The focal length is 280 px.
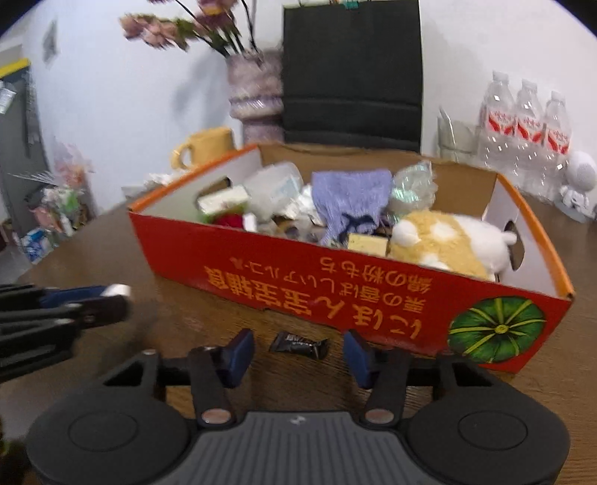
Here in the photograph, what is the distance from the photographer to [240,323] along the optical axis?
0.652 ft

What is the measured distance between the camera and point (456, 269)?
0.16 meters

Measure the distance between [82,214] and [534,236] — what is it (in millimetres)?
2150

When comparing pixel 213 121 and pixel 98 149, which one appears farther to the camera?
pixel 98 149

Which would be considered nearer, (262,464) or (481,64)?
(262,464)

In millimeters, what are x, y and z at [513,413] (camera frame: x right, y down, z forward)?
(52, 35, 46)

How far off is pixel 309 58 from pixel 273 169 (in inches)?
10.67

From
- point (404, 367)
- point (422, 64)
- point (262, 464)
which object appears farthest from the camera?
point (422, 64)

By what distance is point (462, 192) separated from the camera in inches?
11.30

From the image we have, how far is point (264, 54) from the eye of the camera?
418mm

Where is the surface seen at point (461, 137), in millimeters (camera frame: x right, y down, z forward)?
(305, -249, 416)

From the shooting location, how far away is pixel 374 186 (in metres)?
0.28

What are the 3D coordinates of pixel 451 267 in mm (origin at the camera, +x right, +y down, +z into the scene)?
(96, -1, 157)

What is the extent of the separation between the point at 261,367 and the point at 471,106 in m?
0.57

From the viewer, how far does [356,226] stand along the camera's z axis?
23.1cm

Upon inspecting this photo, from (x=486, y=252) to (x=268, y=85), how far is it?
1.624 feet

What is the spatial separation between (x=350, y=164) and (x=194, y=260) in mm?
230

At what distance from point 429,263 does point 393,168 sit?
0.615ft

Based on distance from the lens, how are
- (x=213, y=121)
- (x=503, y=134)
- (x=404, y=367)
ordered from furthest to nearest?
1. (x=213, y=121)
2. (x=503, y=134)
3. (x=404, y=367)

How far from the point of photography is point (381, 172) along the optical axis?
0.31 metres

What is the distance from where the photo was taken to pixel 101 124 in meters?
0.93

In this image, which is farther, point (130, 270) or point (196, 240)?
point (130, 270)

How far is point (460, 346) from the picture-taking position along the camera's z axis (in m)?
0.14
